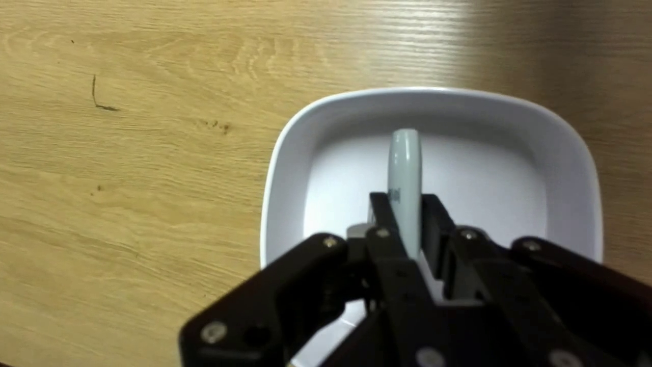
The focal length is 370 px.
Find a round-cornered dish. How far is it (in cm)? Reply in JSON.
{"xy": [484, 178], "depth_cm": 24.5}
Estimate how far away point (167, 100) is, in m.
0.308
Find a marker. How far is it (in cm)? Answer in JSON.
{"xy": [405, 158], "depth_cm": 16.7}
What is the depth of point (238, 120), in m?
0.292
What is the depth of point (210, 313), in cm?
8.9
